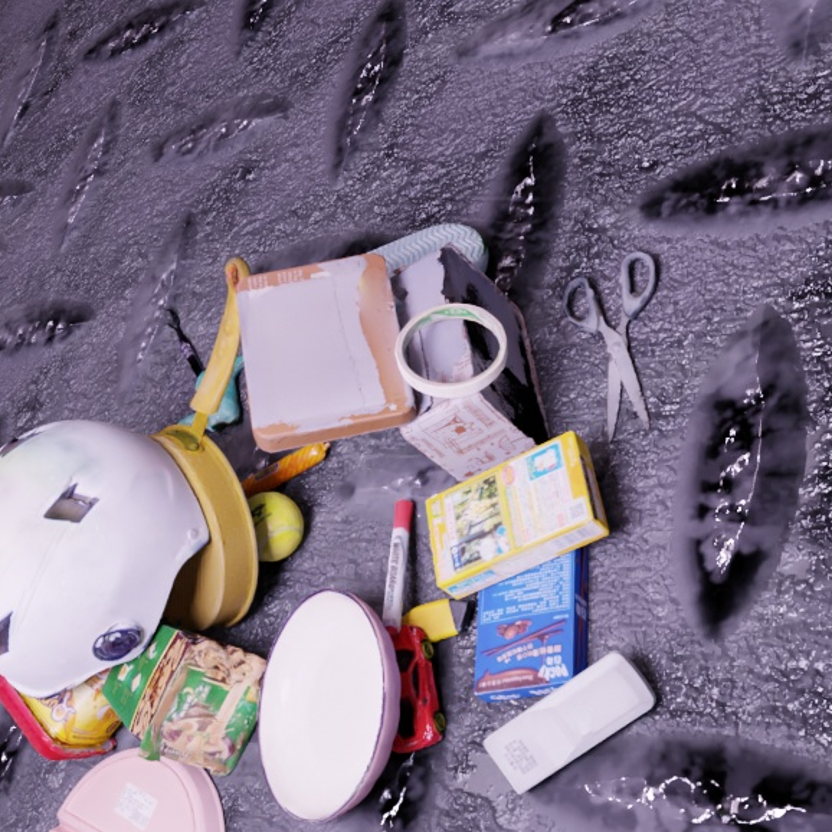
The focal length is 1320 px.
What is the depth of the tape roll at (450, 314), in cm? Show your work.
Edges: (394, 353), (507, 354)
Actual size across the view ≈ 8.8 cm
Size in the image = sqrt((507 - 394)^2 + (354 - 353)^2) = 113 px
Depth = focal length * actual size / size in the image = 1320 * 8.8 / 113 = 102.8 cm
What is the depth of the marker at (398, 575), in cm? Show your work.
Edges: (404, 499), (391, 631)
Actual size across the view ≈ 11.3 cm
Size in the image = sqrt((404 - 391)^2 + (631 - 499)^2) = 133 px
Depth = focal length * actual size / size in the image = 1320 * 11.3 / 133 = 112.2 cm
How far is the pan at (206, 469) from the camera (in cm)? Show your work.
Edges: (227, 262), (239, 620)
Actual size across the view ≈ 33.0 cm
Size in the image = sqrt((239 - 227)^2 + (620 - 262)^2) = 358 px
Depth = focal length * actual size / size in the image = 1320 * 33.0 / 358 = 121.7 cm
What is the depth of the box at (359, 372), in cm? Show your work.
Edges: (240, 346), (531, 348)
Actual size across the view ≈ 24.3 cm
Size in the image = sqrt((531 - 240)^2 + (348 - 346)^2) = 291 px
Depth = focal length * actual size / size in the image = 1320 * 24.3 / 291 = 110.2 cm
